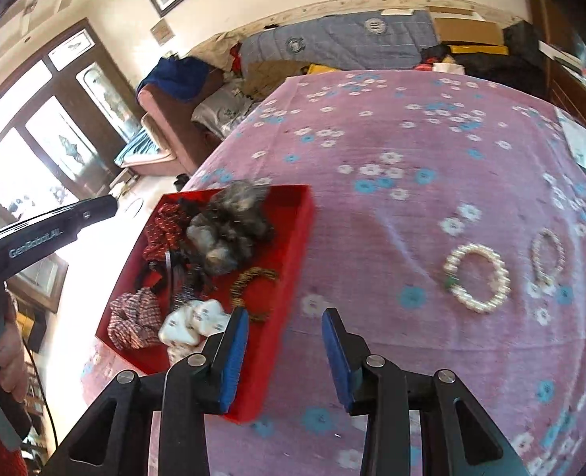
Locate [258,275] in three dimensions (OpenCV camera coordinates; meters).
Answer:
(-0.035, 0.038, 0.244)

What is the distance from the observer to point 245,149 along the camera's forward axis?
412 millimetres

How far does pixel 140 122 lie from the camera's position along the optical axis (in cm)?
282.0

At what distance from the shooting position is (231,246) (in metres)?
0.237

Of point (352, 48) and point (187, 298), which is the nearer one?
point (187, 298)

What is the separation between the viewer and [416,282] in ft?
0.644

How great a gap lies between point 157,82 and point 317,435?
1.837 metres

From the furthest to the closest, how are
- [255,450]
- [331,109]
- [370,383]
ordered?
1. [331,109]
2. [255,450]
3. [370,383]

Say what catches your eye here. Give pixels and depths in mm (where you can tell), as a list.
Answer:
- red tray (302, 230): 241 mm
- pearl bracelet (476, 277)
- thinner beaded bracelet (548, 256)
- braided brown bracelet (253, 284)

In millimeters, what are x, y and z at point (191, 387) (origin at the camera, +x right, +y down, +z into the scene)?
(-31, 45, 59)

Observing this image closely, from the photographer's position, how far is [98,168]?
247.5cm

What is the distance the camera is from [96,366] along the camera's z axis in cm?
23.2

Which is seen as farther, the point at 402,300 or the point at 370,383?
the point at 402,300

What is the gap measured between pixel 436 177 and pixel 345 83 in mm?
375

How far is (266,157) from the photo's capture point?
0.379m

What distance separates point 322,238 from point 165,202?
24.7 cm

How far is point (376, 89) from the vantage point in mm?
429

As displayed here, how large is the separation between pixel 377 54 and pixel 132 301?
1616 mm
